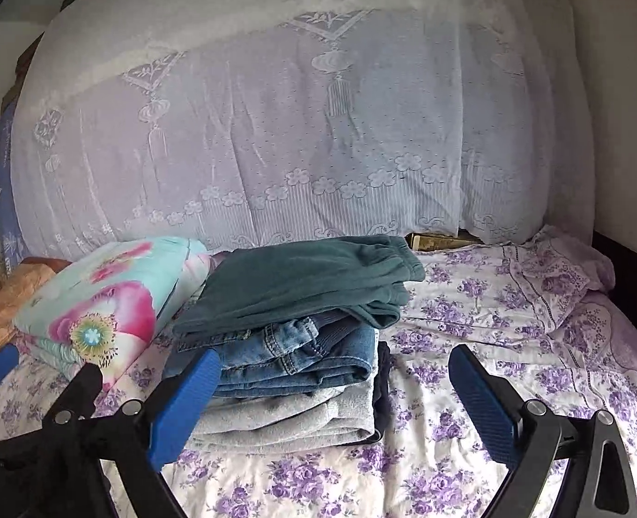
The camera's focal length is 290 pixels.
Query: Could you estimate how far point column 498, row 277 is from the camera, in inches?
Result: 19.8 in.
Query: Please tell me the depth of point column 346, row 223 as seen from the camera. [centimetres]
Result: 58.2 cm.
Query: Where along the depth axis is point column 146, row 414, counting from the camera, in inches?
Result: 2.6 in.
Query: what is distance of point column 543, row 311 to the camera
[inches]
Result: 16.4 in.
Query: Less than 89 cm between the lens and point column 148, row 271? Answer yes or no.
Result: Yes.
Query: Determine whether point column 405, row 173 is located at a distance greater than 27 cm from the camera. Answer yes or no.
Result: Yes.
